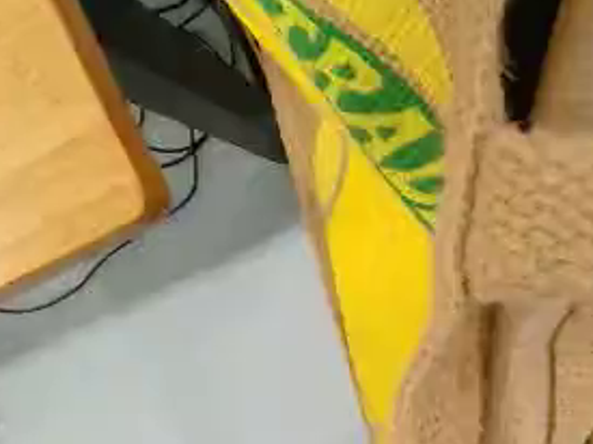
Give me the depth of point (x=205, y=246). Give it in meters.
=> 1.102m.
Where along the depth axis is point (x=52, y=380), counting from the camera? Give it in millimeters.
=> 1207mm.
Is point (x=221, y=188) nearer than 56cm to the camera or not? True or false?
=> False.
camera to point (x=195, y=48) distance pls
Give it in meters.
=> 0.661m.
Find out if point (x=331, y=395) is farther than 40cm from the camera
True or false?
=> True.
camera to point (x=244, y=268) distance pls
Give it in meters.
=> 1.072m.
